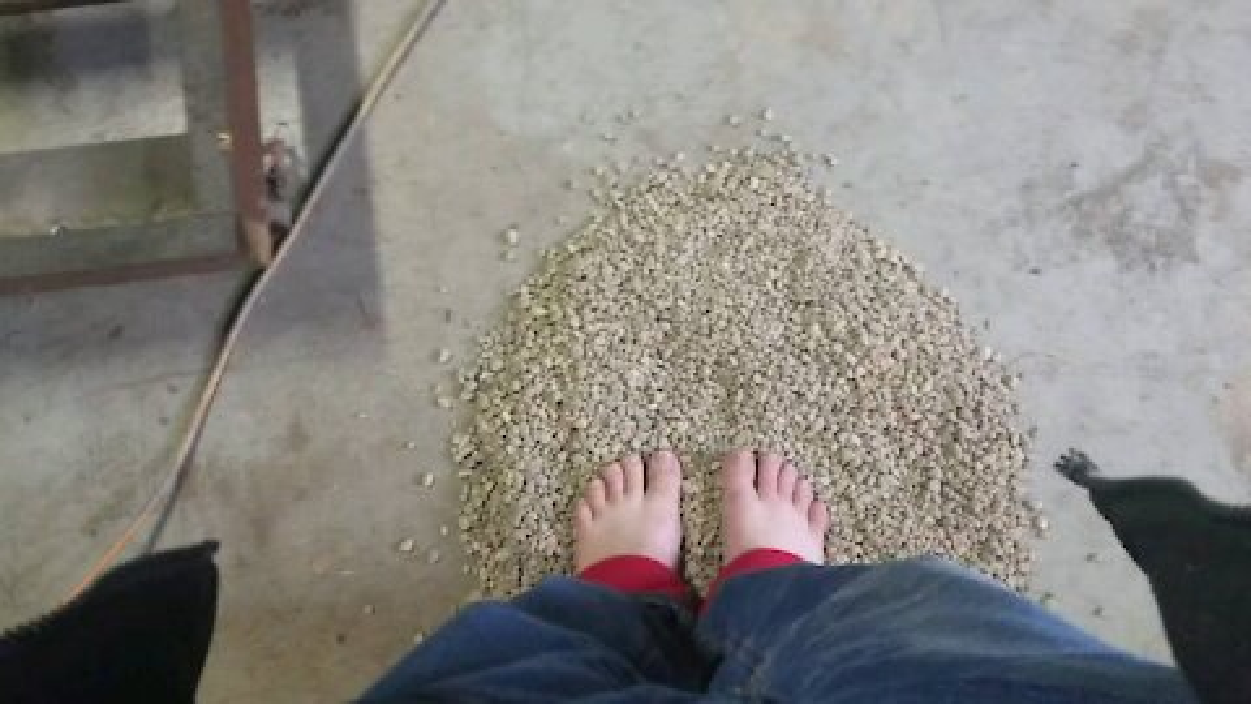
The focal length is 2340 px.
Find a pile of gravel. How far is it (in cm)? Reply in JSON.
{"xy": [736, 374], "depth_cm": 206.0}
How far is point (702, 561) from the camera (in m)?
2.01
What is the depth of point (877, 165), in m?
2.17
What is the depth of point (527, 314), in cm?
208.4
